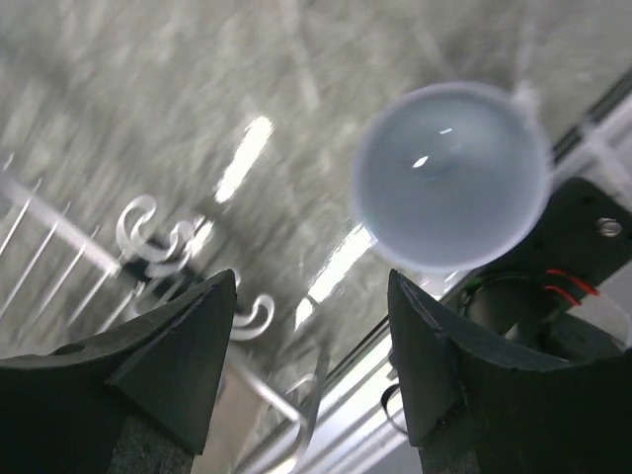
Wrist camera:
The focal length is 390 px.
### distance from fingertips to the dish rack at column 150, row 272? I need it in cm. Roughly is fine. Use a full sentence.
The gap from the gripper tips to the dish rack at column 150, row 272 is around 15 cm.

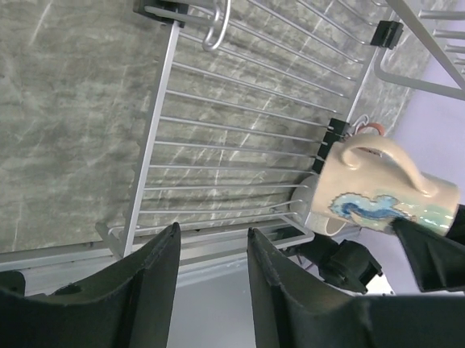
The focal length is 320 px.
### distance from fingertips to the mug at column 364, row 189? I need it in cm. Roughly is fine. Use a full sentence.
The gap from the gripper tips to the mug at column 364, row 189 is around 25 cm.

